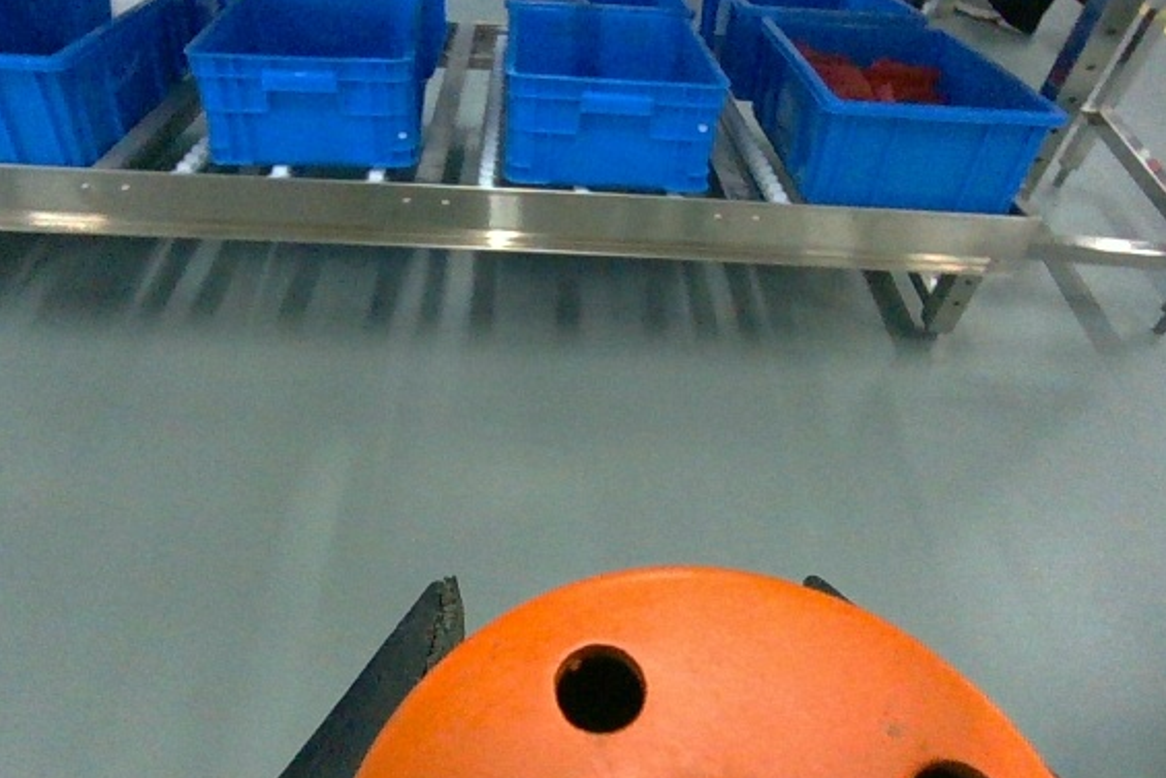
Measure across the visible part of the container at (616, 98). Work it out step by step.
Physical size ≈ 31.7 cm
Edge pixels: (507, 92), (723, 104)
Apparent size = sqrt((723 - 507)^2 + (104 - 92)^2) = 216 px
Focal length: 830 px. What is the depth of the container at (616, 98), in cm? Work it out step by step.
Distance from the camera = focal length * physical size / apparent size = 830 * 31.7 / 216 = 121.8 cm
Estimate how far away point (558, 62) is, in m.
1.55
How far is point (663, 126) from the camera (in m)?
1.23
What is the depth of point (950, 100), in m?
1.48
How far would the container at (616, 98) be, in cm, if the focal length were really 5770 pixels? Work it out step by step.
Distance from the camera = focal length * physical size / apparent size = 5770 * 31.7 / 216 = 846.8 cm
